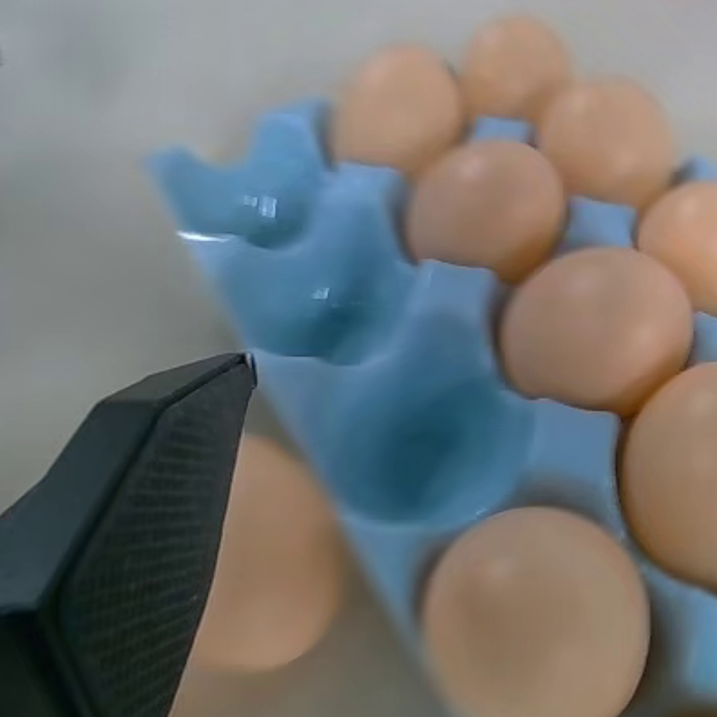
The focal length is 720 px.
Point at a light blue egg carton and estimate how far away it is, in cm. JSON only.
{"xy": [390, 453], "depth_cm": 16.2}
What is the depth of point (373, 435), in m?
0.16
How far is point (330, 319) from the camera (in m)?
0.20
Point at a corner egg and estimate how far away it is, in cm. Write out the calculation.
Position in the image: (397, 118)
Opposite edges: (340, 95), (465, 119)
Apparent size = √((465 − 340)² + (119 − 95)²) = 127 px
Real size ≈ 3.9 cm
Depth = focal length × real size ÷ apparent size = 720 × 3.9 ÷ 127 = 22.1 cm
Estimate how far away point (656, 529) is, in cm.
14.7
